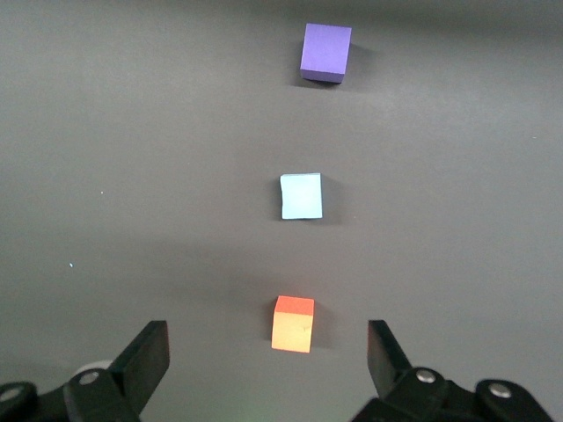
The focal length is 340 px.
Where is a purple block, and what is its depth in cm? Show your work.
Pixel: (327, 43)
Opposite edges: (302, 50), (347, 55)
Size in pixels = √((347 − 302)² + (55 − 50)²) = 45 px
Real size ≈ 6.1 cm
Distance from the camera = focal length × real size / size in pixels = 340 × 6.1 / 45 = 46.1 cm
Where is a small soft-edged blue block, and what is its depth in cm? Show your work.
Pixel: (302, 195)
Opposite edges: (300, 174), (302, 218)
Size in pixels = √((302 − 300)² + (218 − 174)²) = 44 px
Real size ≈ 6.8 cm
Distance from the camera = focal length × real size / size in pixels = 340 × 6.8 / 44 = 52.5 cm
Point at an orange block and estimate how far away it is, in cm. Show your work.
Pixel: (292, 330)
Opposite edges: (290, 350), (295, 297)
Size in pixels = √((295 − 290)² + (350 − 297)²) = 53 px
Real size ≈ 8.2 cm
Distance from the camera = focal length × real size / size in pixels = 340 × 8.2 / 53 = 52.6 cm
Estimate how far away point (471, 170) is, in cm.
51.8
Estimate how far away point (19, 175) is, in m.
0.59
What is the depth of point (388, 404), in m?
0.09
